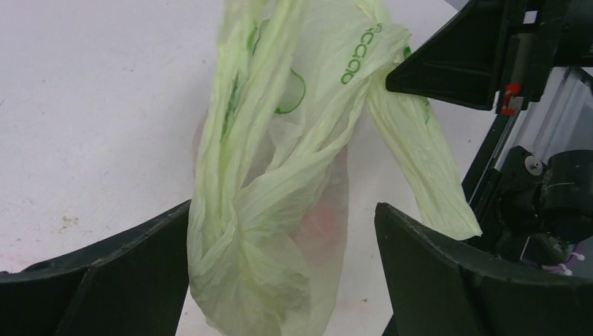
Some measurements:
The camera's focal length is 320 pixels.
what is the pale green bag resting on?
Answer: a white surface
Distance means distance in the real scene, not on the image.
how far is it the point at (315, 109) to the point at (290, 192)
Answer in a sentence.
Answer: They're about 6.4 cm apart.
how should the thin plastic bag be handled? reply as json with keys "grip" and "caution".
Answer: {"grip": "pinch the gathered plastic gently but firmly", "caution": "move slowly so the thin film doesn't tear or snag"}
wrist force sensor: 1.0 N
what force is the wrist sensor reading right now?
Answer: the wrist force sensor reads 1.0 N.
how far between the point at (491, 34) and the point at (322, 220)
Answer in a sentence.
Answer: They're about 24.6 cm apart.
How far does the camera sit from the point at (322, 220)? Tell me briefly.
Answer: 37.2 cm from the camera.
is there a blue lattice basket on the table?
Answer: no, there's no blue lattice basket in view.
